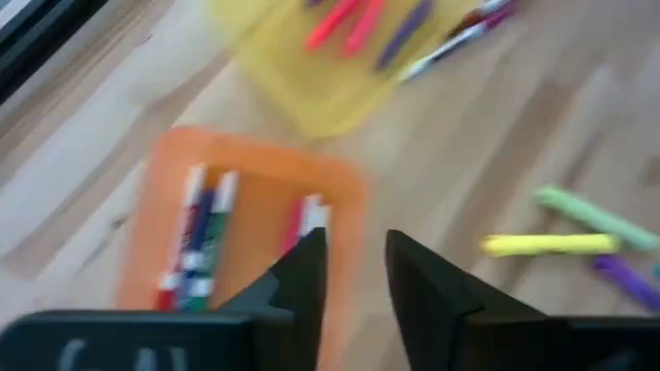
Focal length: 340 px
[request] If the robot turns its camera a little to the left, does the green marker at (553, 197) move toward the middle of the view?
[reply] no
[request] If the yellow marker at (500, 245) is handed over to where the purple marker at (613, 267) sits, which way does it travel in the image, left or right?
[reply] right
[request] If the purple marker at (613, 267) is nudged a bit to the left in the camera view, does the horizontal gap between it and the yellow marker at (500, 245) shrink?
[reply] yes
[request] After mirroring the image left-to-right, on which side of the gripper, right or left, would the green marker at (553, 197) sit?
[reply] left
